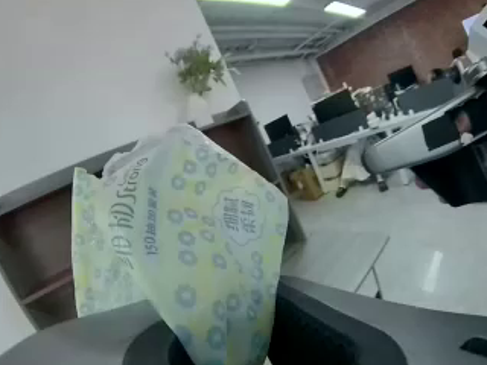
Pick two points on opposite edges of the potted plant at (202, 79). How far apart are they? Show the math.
Physical size ≈ 16.1 cm
Edges: (183, 86), (225, 72)
Size in pixels = sqrt((225 - 183)^2 + (86 - 72)^2) = 44 px
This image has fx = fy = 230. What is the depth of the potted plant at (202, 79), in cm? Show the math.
Distance = focal length * physical size / size in pixels = 230 * 16.1 / 44 = 84.2 cm
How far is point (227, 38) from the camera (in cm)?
322.7
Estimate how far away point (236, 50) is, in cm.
369.7
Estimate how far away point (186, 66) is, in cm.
76.3
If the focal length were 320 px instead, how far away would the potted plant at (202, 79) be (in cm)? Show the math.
Distance = focal length * physical size / size in pixels = 320 * 16.1 / 44 = 117.1 cm
